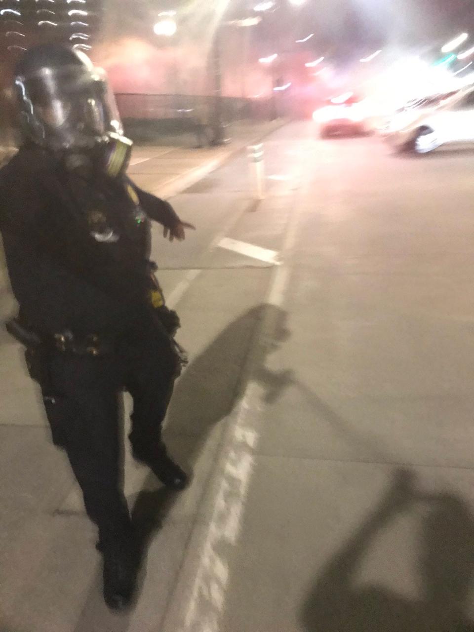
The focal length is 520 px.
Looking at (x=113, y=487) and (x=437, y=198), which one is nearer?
(x=113, y=487)

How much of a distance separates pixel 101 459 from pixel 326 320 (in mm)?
2938

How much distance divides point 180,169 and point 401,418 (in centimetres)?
1067

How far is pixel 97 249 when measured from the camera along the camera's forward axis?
1.96 metres

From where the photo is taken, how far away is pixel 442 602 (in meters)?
2.19

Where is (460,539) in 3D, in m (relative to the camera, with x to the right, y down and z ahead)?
(1.05, 1.05, 2.46)

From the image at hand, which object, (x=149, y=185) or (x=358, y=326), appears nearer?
(x=358, y=326)

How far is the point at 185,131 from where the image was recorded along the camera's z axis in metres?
22.0

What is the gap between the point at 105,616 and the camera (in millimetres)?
2252

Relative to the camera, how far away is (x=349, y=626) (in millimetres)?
2131

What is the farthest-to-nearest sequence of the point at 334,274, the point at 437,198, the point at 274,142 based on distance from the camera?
the point at 274,142 > the point at 437,198 > the point at 334,274

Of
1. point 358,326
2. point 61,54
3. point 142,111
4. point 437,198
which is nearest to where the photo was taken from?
point 61,54

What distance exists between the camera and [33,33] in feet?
70.8

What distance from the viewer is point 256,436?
10.8ft

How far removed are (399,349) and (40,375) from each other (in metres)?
2.92

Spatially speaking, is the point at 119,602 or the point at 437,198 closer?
the point at 119,602

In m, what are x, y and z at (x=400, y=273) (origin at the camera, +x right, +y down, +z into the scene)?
(1.75, -0.45, 5.62)

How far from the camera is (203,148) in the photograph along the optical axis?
18.0 meters

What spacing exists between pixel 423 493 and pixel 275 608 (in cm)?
101

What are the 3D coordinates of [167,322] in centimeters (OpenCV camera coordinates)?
(-34, 3, 258)

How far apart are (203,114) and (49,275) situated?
76.1 feet

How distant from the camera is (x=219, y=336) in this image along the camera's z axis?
4.62 meters

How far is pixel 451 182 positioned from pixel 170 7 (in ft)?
69.4
